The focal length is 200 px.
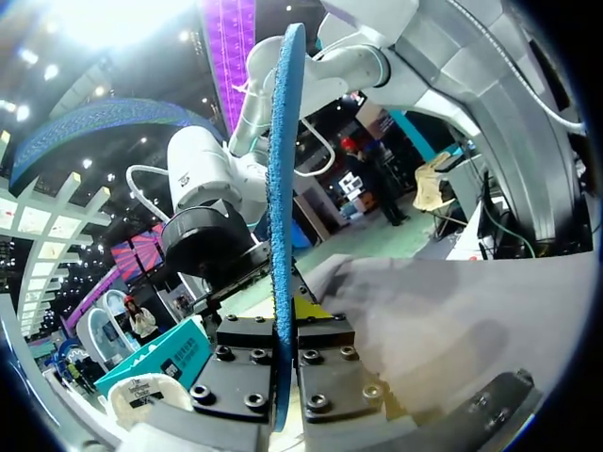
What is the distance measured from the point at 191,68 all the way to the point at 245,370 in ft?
17.401

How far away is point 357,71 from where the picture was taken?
0.315 m

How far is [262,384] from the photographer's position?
49 mm

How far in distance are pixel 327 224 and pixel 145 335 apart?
18.323 ft

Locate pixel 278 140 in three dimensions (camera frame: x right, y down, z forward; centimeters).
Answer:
(-0.6, -3.0, 6.6)

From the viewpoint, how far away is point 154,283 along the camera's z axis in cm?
568.0

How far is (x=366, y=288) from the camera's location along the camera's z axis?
1.286 feet

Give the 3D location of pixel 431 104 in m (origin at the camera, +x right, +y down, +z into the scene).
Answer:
(0.337, -0.297, 0.332)

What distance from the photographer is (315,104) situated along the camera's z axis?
0.339 meters

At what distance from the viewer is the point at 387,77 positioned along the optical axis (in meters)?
0.357

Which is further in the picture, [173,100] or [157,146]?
[157,146]

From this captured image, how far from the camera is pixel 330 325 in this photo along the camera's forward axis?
0.078 m

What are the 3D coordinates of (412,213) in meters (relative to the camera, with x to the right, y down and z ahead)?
(2.031, -0.206, 3.011)

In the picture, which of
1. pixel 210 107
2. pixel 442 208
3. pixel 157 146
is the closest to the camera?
pixel 442 208

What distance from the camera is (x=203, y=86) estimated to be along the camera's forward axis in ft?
12.164

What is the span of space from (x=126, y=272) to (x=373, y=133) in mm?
9110

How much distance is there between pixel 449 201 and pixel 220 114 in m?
5.690

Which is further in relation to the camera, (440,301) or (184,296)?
(184,296)

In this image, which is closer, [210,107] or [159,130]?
[159,130]

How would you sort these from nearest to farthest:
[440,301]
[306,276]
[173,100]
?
[440,301], [306,276], [173,100]

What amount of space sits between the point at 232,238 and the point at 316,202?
6186 mm

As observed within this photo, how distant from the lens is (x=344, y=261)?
0.693 m
